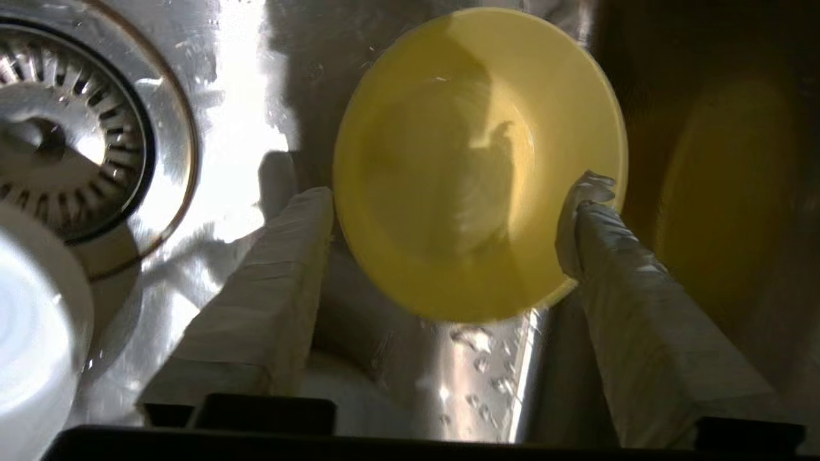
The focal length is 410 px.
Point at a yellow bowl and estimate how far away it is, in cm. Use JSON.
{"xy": [482, 120], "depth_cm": 19.0}
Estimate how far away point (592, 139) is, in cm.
17.4
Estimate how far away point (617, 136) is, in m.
0.17
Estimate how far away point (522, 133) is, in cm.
19.2
